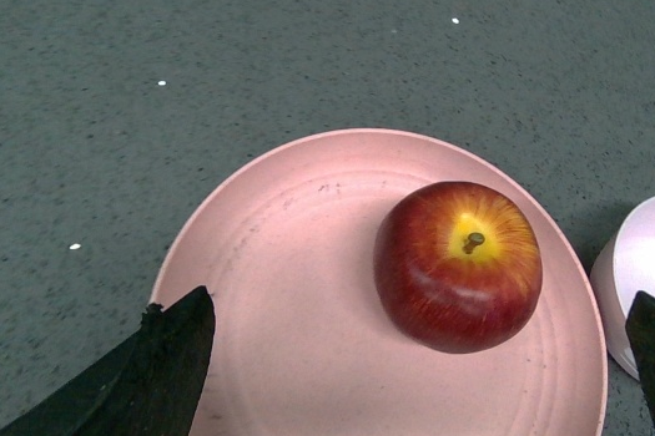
**Question:** Figure out the three-component gripper-frame offset to the plate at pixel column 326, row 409. Use inches. Positive means right and up and forward.
**Answer:** -1.2, -5.2, +3.2

**Question:** Give the straight-line distance between the apple and the tool tip. Use inches.
**Answer:** 4.2

